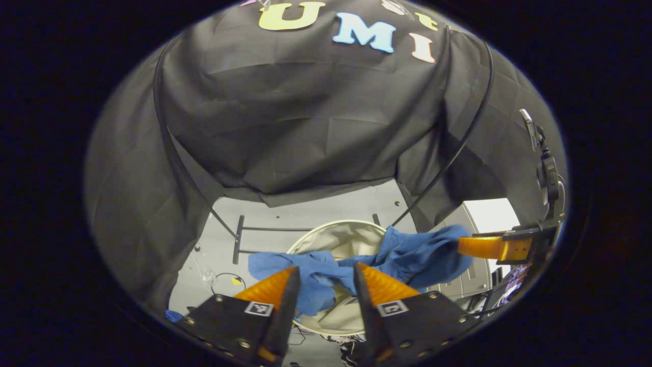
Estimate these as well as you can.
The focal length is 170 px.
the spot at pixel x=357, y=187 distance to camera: 45.1 inches
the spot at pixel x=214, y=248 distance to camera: 29.2 inches
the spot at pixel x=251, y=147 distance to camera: 29.4 inches
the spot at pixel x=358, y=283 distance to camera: 4.5 inches
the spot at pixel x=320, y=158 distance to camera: 35.2 inches
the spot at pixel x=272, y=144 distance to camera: 30.1 inches
